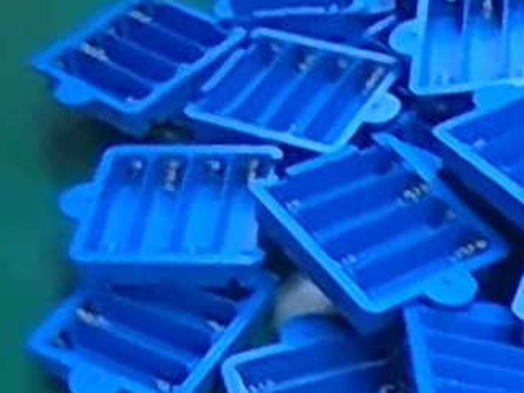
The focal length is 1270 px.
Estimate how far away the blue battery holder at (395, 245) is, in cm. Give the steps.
Opposite edges: (325, 157), (449, 307)
True size: about 6.7 cm
Size in the image = sqrt((449 - 325)^2 + (307 - 157)^2) = 195 px
Depth = focal length * true size / size in the image = 1270 * 6.7 / 195 = 43.6 cm
